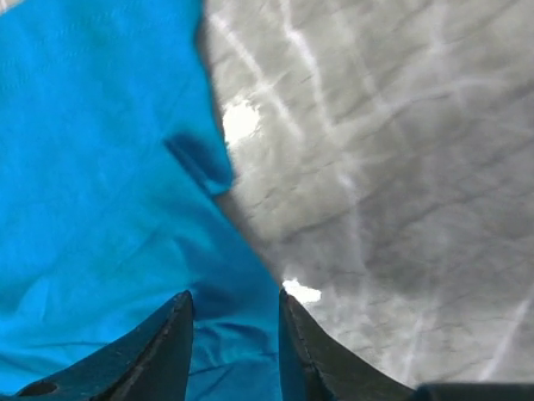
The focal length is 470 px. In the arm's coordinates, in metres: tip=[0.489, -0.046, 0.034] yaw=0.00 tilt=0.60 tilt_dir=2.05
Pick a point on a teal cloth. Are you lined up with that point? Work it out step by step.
Teal cloth: at (43, 164)
Spot straight below the gripper: (250, 282)
Offset right in the picture ≈ -0.080 m
Offset up in the picture ≈ 0.038 m
Picture right, in the arm's axes = (cos(yaw), sin(yaw)) = (cos(0.00), sin(0.00)) = (1.000, 0.000)
Picture up, in the arm's axes = (-sin(yaw), cos(yaw)) = (0.000, 1.000)
Move = offset right × picture right + offset up × picture up = -0.080 × (1.000, 0.000) + 0.038 × (0.000, 1.000) = (-0.080, 0.038) m
Goal = tip + move = (0.489, -0.046) + (-0.080, 0.038) = (0.409, -0.008) m
Distance to move = √((-0.080)² + 0.038²) = 0.089 m
Lined up (within 0.02 m)? 0.089 ≥ 0.02, so no
